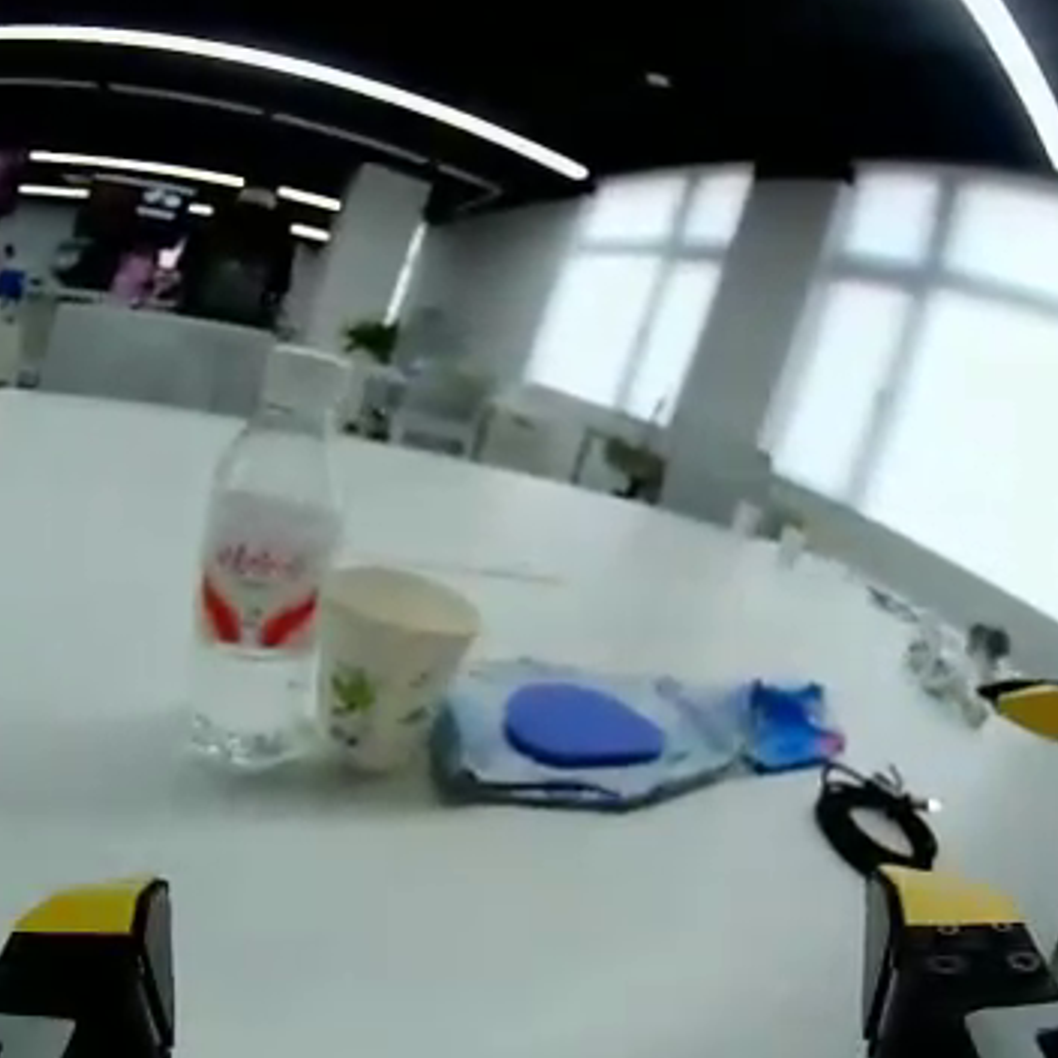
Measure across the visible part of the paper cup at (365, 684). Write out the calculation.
True span ≈ 8.9 cm
Opposite edges: (336, 748), (415, 576)
Span in the image = √((415 - 336)² + (748 - 576)²) = 189 px
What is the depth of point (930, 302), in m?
2.022
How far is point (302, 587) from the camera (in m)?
0.234
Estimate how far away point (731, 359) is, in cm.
297.9
